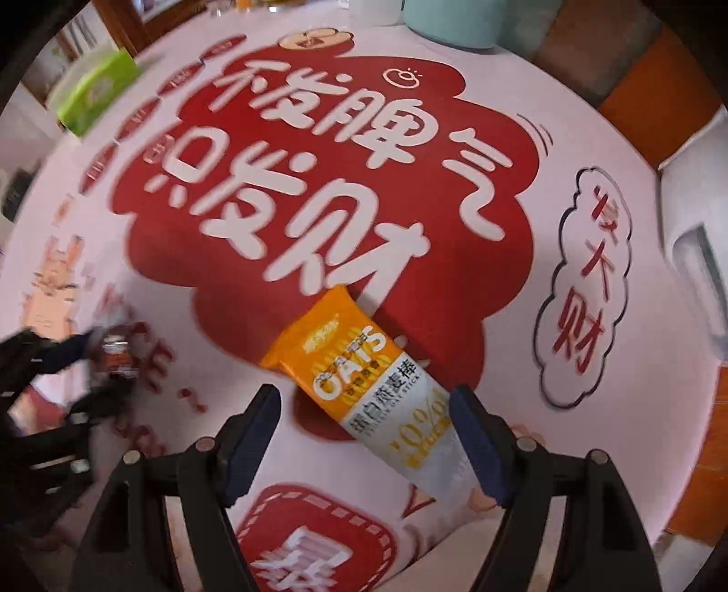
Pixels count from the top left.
<question>What depth would a depth sensor at the camera report for the spot at (313, 107)? Answer in cm.</question>
<answer>16.0</answer>
<question>How far is the spot at (313, 107) away from the spot at (194, 423)? Answer in cm.</question>
<answer>22.5</answer>
<question>Not the pixel distance, the real one: how far is the spot at (252, 262) from the spot at (396, 246)? Answer in cm.</question>
<answer>7.9</answer>
<question>Q: distance between the spot at (588, 289) and the spot at (150, 191)? Answer in cm.</question>
<answer>32.6</answer>
<question>Give me the range from the camera to the spot at (194, 423). Answer in cm.</question>
<answer>12.9</answer>
<question>Tell me the distance from the viewpoint to the spot at (588, 289). Answer in cm.</question>
<answer>14.7</answer>
<question>depth from camera for the spot at (150, 191)
Answer in cm.</question>
<answer>14.9</answer>
